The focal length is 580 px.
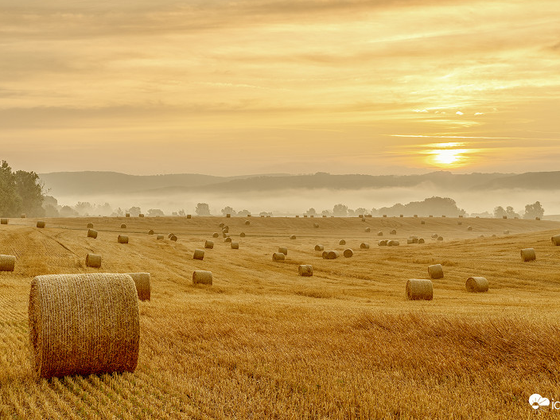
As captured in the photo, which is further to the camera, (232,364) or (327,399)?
(232,364)

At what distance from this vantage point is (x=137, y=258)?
4322cm

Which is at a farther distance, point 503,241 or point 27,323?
point 503,241

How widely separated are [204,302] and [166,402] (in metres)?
12.9

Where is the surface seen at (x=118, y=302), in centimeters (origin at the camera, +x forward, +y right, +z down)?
(1193, -330, 189)

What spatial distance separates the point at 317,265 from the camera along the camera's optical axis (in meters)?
44.5

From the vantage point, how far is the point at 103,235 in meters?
58.2

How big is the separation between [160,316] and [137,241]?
38629 millimetres

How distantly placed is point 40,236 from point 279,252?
2082 centimetres

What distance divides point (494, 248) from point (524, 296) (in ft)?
68.7

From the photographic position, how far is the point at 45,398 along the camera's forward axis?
34.0ft

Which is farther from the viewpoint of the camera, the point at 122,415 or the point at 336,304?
the point at 336,304

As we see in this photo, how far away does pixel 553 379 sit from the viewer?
11.1m

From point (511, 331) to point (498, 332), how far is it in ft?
0.91

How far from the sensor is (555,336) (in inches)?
497

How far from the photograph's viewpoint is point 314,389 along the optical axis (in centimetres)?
1063

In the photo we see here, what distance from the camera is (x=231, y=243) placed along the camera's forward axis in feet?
206

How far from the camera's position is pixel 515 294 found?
29999 mm

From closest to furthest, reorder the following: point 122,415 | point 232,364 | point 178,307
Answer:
point 122,415 → point 232,364 → point 178,307

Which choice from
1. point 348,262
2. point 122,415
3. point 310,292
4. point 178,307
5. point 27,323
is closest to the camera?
point 122,415

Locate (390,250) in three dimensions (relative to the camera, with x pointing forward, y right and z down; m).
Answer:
(55.91, 10.65, 3.86)

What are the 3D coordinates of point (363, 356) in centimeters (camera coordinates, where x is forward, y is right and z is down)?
(1300, 185, 327)

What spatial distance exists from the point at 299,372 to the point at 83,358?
428 cm
